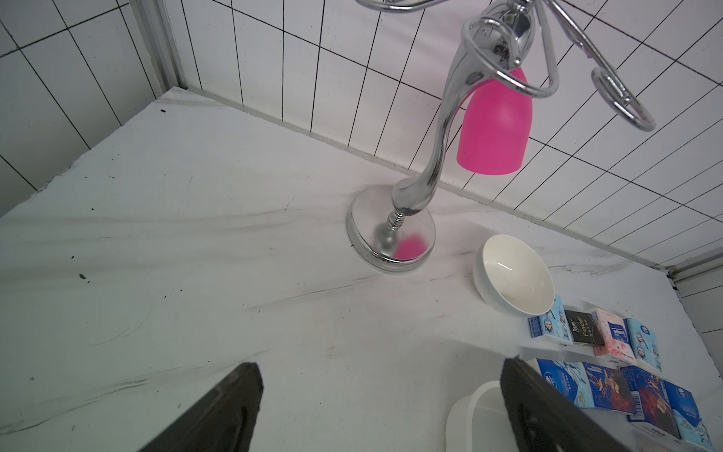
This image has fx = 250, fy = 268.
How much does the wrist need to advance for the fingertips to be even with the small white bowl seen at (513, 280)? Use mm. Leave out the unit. 268
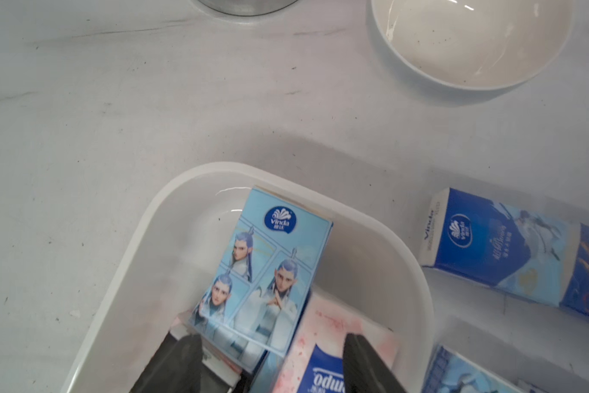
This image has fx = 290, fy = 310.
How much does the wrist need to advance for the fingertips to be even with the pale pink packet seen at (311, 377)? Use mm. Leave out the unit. 30
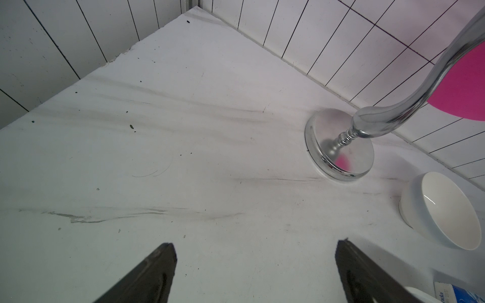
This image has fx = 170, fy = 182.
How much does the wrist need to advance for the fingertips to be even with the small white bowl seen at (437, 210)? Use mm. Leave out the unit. 180
